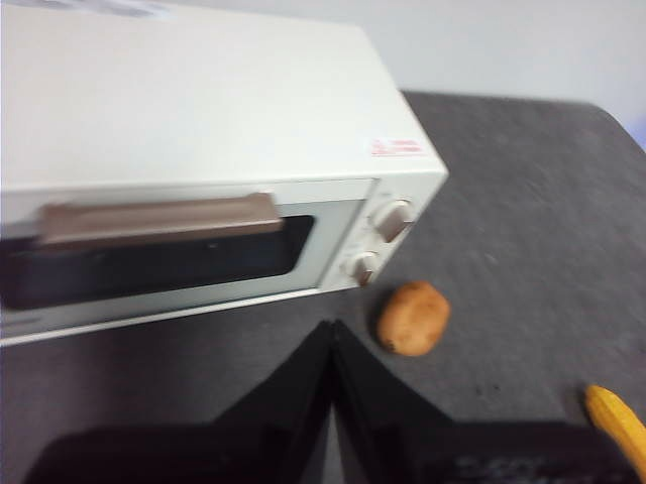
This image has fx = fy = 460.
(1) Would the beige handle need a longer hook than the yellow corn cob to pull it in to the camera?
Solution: No
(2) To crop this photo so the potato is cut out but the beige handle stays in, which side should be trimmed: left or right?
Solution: Right
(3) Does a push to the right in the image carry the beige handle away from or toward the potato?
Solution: Toward
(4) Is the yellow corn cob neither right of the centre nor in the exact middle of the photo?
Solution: No
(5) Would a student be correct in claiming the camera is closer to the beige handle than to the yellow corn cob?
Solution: Yes
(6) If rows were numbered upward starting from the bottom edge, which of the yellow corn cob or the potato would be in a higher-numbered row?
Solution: The potato
